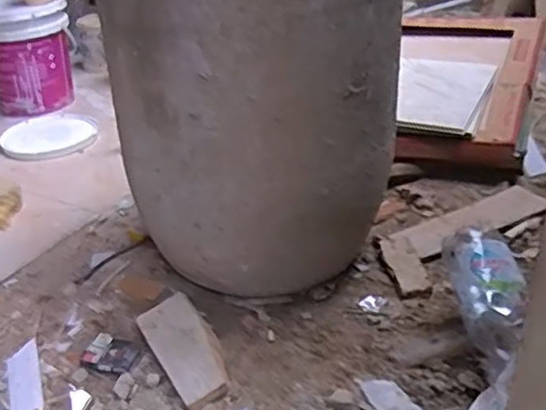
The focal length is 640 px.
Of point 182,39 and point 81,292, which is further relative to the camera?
point 81,292

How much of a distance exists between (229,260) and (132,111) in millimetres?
280

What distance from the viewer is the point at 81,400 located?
3.141 feet

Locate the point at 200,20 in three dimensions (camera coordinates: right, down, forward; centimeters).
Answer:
(-9.7, -23.6, 83.3)

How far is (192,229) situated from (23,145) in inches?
37.49

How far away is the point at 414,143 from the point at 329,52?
0.617 metres

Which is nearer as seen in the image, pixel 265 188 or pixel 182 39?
pixel 182 39

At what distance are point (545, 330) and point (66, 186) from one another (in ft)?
4.861

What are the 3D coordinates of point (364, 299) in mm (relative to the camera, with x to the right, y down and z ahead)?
(145, 161, 1122)

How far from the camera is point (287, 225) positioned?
969 mm

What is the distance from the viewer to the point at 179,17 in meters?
0.835

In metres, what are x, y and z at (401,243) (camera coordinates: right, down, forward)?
(0.221, 0.073, 1.225)

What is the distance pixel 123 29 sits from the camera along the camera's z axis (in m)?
0.910

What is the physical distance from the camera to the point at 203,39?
0.843 m

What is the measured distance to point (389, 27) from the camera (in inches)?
38.01

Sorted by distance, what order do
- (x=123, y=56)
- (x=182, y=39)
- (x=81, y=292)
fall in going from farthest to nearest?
1. (x=81, y=292)
2. (x=123, y=56)
3. (x=182, y=39)

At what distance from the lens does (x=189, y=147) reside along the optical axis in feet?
3.068

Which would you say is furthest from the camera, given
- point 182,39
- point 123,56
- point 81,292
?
point 81,292

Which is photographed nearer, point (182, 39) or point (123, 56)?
point (182, 39)

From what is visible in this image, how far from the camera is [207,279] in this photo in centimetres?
107.5

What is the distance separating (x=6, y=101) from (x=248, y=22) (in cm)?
129.2

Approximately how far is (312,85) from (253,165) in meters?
0.133

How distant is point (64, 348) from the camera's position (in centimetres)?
103.3
